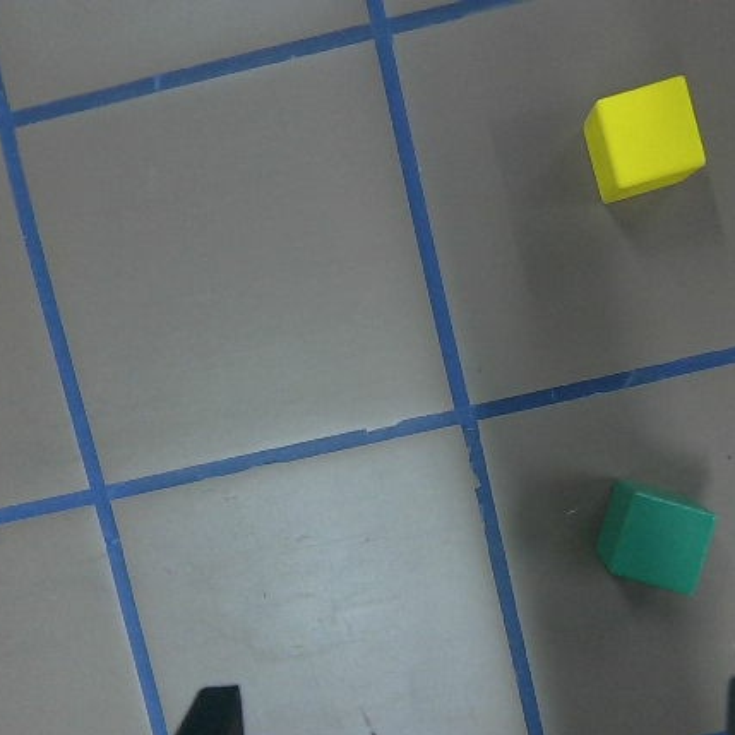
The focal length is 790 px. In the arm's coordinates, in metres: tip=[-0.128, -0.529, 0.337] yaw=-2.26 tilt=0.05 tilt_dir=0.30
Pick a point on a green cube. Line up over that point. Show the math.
Green cube: pixel (655, 535)
Where the gripper would land: (460, 463)
Gap right in the image ~ 0.111 m
Gap up in the image ~ -0.037 m
Image right, in the arm's axes = (cos(yaw), sin(yaw)) = (cos(-2.26), sin(-2.26)) = (-0.636, -0.772)
Image up, in the arm's axes = (-sin(yaw), cos(yaw)) = (0.772, -0.636)
Move = gap right * image right + gap up * image up = 0.111 * (-0.636, -0.772) + (-0.037) * (0.772, -0.636) = (-0.099, -0.062) m
New position = tip + move = (-0.128, -0.529) + (-0.099, -0.062) = (-0.227, -0.591) m
Length of the move = sqrt((-0.099)**2 + (-0.062)**2) = 0.117 m
Lined up before moving (within 0.02 m)? 0.117 >= 0.02, so no
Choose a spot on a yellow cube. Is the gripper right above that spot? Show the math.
Yellow cube: pixel (643, 137)
Where the gripper would land: (460, 463)
Gap right in the image ~ 0.099 m
Gap up in the image ~ 0.184 m
Image right, in the arm's axes = (cos(yaw), sin(yaw)) = (cos(-2.26), sin(-2.26)) = (-0.636, -0.772)
Image up, in the arm's axes = (-sin(yaw), cos(yaw)) = (0.772, -0.636)
Move = gap right * image right + gap up * image up = 0.099 * (-0.636, -0.772) + 0.184 * (0.772, -0.636) = (0.079, -0.193) m
New position = tip + move = (-0.128, -0.529) + (0.079, -0.193) = (-0.049, -0.722) m
Length of the move = sqrt(0.079**2 + (-0.193)**2) = 0.209 m
Lined up (within 0.02 m)? 0.209 >= 0.02, so no
